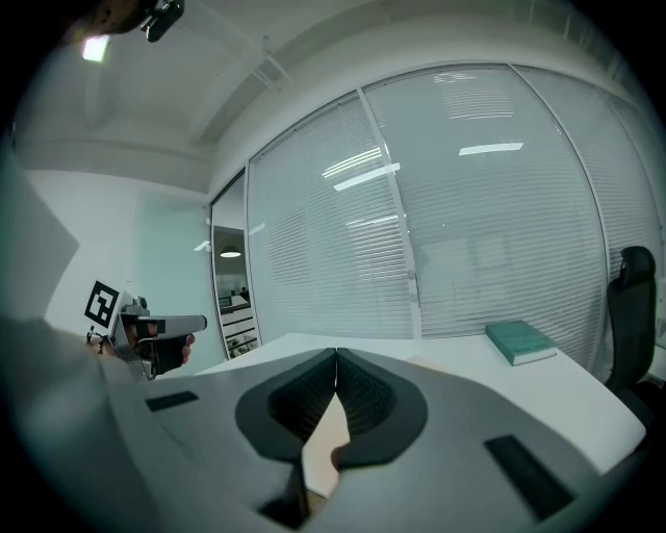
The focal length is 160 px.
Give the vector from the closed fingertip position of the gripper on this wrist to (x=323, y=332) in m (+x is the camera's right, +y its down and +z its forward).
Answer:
(-0.054, 0.309, 0.731)

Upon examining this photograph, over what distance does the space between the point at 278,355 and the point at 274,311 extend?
1.440 ft

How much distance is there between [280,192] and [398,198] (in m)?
0.792

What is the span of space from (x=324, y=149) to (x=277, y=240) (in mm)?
662

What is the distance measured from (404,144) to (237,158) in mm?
1659

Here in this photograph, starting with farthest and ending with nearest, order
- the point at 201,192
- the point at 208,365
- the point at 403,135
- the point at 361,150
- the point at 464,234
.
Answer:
the point at 201,192
the point at 208,365
the point at 361,150
the point at 403,135
the point at 464,234

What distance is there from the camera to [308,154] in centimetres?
89.6

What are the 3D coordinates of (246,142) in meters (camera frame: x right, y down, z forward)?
(-0.942, -1.346, 1.286)

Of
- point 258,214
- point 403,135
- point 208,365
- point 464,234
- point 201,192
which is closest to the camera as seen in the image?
point 464,234

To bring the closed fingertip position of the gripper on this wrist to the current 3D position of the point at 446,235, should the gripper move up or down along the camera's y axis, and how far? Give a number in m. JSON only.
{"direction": "up", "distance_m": 0.182}

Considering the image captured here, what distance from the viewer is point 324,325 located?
2.742ft

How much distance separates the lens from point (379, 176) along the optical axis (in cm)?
68.3

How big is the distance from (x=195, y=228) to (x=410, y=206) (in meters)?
2.247

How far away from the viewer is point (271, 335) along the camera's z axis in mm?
1050

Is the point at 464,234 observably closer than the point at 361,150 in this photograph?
Yes

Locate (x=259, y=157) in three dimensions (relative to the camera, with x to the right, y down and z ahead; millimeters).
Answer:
(-665, -984, 1160)

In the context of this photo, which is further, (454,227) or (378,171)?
(378,171)

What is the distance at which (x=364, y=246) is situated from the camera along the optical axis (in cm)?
72.9

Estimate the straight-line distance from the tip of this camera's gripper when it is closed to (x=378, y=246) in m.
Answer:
0.645

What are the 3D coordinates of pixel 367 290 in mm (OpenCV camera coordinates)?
(158, 109, 722)

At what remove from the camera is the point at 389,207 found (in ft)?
2.184

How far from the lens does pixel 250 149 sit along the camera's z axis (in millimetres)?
1222

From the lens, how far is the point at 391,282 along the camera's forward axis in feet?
2.196

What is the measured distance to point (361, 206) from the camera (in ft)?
2.404

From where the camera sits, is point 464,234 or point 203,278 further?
point 203,278

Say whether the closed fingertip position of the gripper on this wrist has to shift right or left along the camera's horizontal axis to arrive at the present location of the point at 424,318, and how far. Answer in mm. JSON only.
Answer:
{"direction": "right", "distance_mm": 381}

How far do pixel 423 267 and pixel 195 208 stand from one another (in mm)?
2438
